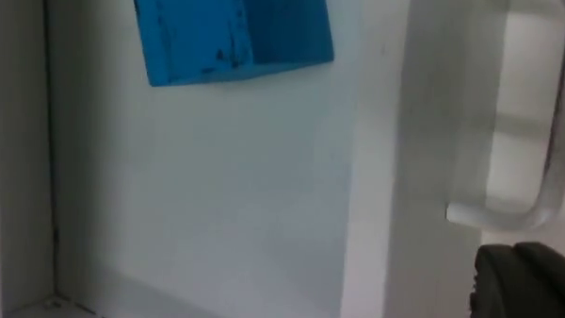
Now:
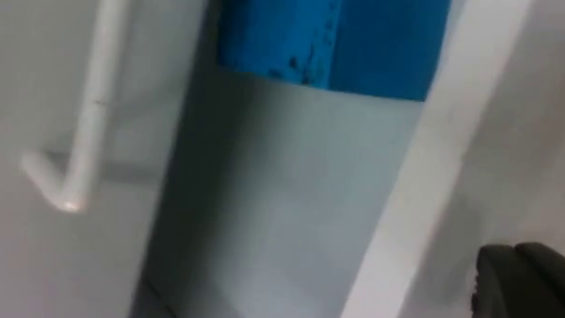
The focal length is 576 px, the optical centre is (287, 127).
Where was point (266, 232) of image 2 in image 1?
[124, 203]
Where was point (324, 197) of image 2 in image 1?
[152, 160]
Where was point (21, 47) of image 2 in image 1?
out of view
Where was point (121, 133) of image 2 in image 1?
out of view
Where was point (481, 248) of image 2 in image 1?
on the gripper
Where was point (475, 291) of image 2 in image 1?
on the gripper
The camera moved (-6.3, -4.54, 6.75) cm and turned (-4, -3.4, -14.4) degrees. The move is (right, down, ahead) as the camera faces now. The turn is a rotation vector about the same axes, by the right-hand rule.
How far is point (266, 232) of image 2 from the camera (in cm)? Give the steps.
In image 1: (124, 203)
Lens distortion: small
Corrected for the turn = (124, 203) rotated by (4, 3.4, 14.4) degrees = (152, 124)
Shift in x = 152 - 266 = -114 px
Pixels from centre = 152 - 287 = -135 px
Depth = (focal length * move right - pixels from centre * move ahead) / shift = (576 * (-6.3) - (-135) * 6.75) / (-114) = (-3628.8 - (-911.25)) / (-114) = -2717.55 / (-114) = 23.8 cm
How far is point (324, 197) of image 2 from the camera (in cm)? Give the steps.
In image 1: (152, 160)
Lens distortion: small
Corrected for the turn = (152, 160) rotated by (4, 3.4, 14.4) degrees = (188, 90)
Shift in x = 188 - 324 = -136 px
Pixels from centre = 188 - 287 = -99 px
Depth = (focal length * move right - pixels from centre * move ahead) / shift = (576 * (-6.3) - (-99) * 6.75) / (-136) = (-3628.8 - (-668.25)) / (-136) = -2960.55 / (-136) = 21.8 cm
